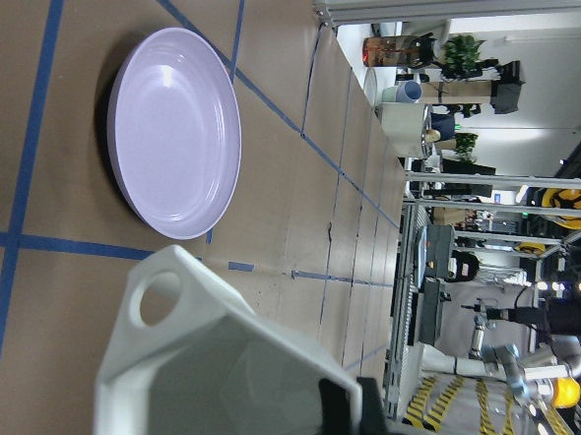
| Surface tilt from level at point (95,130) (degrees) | 0 |
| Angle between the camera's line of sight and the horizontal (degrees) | 23 |
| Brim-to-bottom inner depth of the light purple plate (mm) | 21 |
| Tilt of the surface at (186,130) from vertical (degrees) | 89 |
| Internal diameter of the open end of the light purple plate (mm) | 190 |
